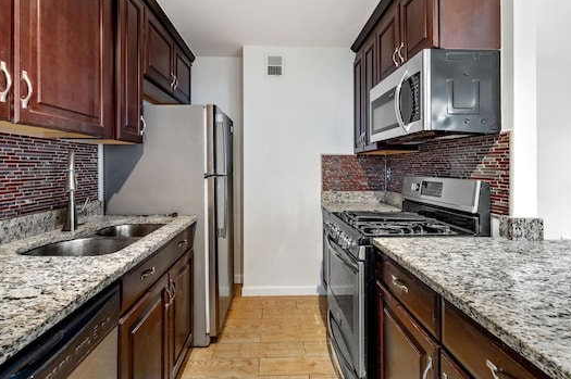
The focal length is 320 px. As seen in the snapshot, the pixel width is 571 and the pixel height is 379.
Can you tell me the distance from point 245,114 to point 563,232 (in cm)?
336

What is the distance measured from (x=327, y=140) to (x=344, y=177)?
15.7 inches

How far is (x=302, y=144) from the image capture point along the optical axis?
3112 millimetres

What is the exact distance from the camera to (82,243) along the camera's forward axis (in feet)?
5.22

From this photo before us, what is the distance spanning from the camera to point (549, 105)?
10.1 feet

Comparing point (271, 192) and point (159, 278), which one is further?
point (271, 192)

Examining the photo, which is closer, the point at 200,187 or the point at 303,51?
the point at 200,187

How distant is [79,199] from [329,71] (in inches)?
95.0

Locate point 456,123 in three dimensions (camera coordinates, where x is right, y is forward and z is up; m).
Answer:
(0.82, 1.55, 0.32)

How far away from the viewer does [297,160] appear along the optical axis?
311 cm

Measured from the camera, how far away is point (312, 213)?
3.15 m

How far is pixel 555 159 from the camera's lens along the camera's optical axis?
3050 millimetres

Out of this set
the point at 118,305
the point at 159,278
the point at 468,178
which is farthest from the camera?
the point at 468,178

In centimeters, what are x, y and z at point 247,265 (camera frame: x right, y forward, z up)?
(-38, 312, -74)

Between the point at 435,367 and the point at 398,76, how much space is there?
55.4 inches

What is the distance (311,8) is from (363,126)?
1.03 metres

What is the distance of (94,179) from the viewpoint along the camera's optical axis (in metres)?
2.13

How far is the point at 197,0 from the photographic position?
6.99 ft

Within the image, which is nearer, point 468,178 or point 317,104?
point 468,178

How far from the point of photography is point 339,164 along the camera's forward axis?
3.13 meters

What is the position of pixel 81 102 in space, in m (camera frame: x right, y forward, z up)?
(-0.92, 1.37, 0.39)

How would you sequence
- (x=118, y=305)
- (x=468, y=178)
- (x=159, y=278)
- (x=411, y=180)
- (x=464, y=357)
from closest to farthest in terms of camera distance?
(x=464, y=357) < (x=118, y=305) < (x=159, y=278) < (x=468, y=178) < (x=411, y=180)

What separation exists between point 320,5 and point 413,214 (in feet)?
5.34
